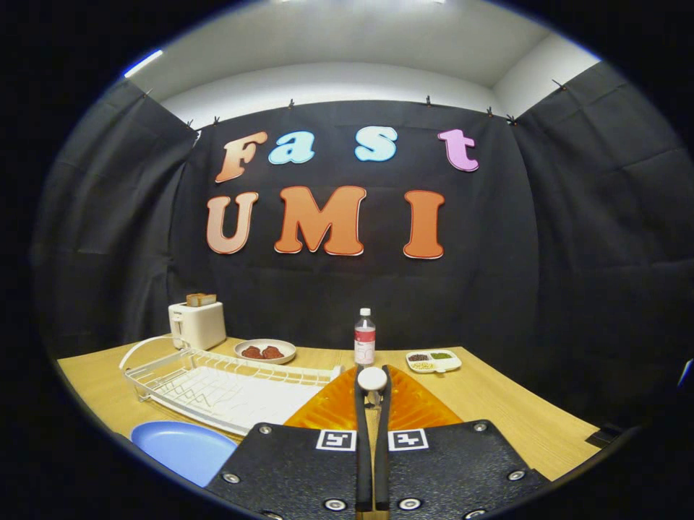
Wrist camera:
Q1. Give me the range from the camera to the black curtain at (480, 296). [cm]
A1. 84.0cm

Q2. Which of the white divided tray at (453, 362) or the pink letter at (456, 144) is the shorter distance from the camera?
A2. The white divided tray

